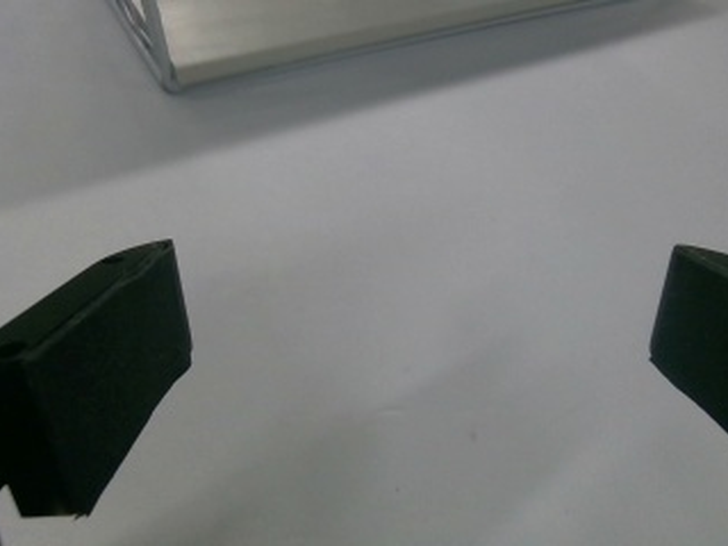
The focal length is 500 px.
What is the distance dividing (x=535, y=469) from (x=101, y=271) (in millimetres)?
123

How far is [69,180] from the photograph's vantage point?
0.194m

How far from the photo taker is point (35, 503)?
6.4 cm

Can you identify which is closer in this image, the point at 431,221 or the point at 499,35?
the point at 431,221

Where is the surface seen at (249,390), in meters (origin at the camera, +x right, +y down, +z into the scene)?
(-0.034, 0.035, 0.147)

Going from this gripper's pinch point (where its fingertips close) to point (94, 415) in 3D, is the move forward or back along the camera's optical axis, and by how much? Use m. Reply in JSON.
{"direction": "back", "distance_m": 0.042}

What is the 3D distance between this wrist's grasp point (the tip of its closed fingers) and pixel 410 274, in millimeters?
69

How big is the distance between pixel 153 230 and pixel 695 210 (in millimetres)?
231

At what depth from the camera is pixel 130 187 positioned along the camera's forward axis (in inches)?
7.66

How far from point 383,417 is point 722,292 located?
0.312 ft

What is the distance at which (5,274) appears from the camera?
0.166 m

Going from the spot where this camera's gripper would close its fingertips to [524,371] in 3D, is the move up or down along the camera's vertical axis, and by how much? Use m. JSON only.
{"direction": "down", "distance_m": 0.030}

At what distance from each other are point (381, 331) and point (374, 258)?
31 mm

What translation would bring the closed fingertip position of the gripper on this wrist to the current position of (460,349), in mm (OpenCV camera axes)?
(17, 23, 52)

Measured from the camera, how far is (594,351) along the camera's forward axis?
166mm

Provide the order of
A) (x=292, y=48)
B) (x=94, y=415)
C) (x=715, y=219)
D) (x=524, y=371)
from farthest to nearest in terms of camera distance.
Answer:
(x=292, y=48) → (x=715, y=219) → (x=524, y=371) → (x=94, y=415)

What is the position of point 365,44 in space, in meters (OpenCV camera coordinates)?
(0.001, -0.123, 0.266)

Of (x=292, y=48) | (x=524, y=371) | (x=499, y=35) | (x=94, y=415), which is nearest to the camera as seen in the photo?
(x=94, y=415)

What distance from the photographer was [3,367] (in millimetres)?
59

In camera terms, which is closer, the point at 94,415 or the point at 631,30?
the point at 94,415

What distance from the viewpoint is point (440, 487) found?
134 mm

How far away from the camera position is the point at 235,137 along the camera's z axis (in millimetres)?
219

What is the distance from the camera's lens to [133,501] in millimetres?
126

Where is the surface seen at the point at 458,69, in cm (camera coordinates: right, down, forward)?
(5.3, -11.4, 27.4)

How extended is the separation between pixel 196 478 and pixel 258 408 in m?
0.024

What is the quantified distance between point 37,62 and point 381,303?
0.206m
